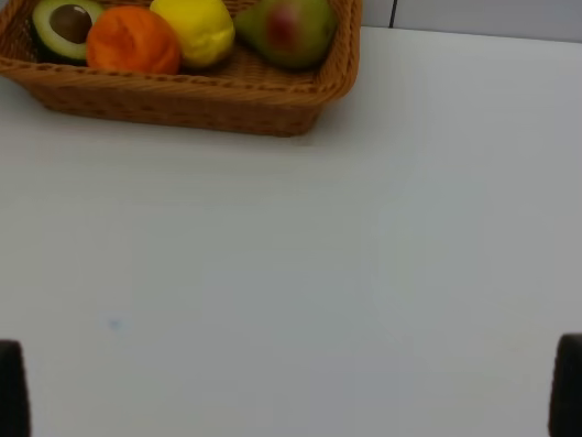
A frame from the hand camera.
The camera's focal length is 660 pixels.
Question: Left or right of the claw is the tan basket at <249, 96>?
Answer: The answer is left.

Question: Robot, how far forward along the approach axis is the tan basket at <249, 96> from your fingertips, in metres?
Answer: 0.366 m.

